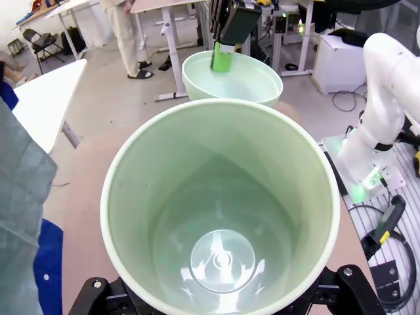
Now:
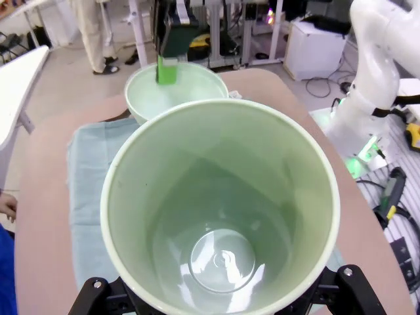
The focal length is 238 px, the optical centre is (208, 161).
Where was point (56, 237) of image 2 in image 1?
[100, 238]
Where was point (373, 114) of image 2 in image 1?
[375, 148]
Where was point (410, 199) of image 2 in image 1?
[408, 225]
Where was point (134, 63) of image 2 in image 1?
[167, 70]
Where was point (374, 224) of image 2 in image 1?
[357, 249]
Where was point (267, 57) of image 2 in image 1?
[296, 68]
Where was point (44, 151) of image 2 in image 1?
[90, 167]
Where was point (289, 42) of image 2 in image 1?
[317, 55]
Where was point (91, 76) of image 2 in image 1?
[126, 80]
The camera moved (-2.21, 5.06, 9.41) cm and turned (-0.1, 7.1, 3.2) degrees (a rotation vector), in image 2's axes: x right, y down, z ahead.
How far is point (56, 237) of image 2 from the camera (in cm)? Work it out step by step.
Same point in image 1: (100, 238)
Lens distortion: too large to triangulate
Depth by eye ≈ 30.5 cm
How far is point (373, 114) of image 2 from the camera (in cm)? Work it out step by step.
Same point in image 1: (375, 148)
Lens distortion: too large to triangulate
Depth by eye ≈ 44.1 cm
